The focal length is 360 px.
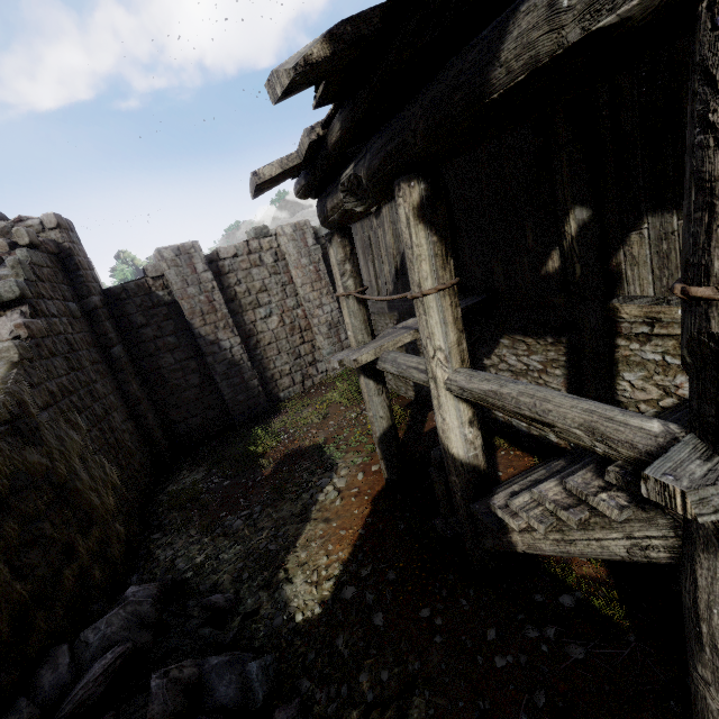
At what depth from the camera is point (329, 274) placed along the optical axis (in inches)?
592

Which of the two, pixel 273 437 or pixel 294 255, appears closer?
pixel 273 437

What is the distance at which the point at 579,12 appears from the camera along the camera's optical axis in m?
1.57

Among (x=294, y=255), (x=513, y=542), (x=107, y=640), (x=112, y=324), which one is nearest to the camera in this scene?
(x=513, y=542)

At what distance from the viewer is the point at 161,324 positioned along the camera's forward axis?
1166 centimetres

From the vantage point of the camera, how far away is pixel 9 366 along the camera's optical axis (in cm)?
594

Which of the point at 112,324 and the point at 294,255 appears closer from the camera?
the point at 112,324

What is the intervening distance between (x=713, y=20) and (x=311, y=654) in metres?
5.53

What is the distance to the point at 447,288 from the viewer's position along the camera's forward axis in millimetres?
3314

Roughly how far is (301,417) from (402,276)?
5814 millimetres

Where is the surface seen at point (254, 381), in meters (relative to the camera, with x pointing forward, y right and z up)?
(13.07, -3.82, -0.80)

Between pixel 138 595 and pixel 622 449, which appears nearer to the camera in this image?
pixel 622 449

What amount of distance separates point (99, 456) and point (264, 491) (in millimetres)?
3402

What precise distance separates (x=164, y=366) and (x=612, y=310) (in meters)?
12.1

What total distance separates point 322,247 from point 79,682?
13.7 m

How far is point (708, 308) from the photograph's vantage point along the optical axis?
146 cm

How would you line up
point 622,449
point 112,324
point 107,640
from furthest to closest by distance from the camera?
point 112,324 → point 107,640 → point 622,449

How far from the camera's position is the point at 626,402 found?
426 cm

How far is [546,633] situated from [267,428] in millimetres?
9482

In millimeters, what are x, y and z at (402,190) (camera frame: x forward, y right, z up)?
(3154, 380, 1484)

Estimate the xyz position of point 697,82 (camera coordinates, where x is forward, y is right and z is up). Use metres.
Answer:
(1.37, 1.28, 1.05)

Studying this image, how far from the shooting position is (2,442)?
496cm

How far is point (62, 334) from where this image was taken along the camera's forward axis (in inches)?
314
